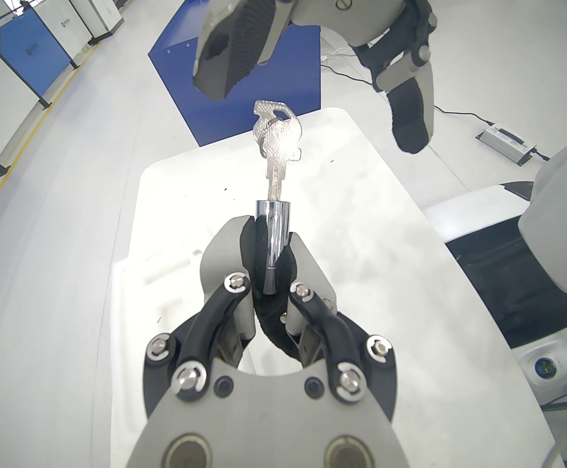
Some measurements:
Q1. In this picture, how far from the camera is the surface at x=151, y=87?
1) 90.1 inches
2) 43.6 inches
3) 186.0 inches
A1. 1

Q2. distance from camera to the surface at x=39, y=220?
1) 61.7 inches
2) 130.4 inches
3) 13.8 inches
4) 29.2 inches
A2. 1

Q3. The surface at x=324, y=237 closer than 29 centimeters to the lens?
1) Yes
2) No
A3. 2

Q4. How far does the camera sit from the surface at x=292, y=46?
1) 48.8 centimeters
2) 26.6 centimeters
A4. 1

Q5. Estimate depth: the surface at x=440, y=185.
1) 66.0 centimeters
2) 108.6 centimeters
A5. 2

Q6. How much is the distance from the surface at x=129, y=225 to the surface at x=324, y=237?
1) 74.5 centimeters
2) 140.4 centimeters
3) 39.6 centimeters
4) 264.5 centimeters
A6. 2

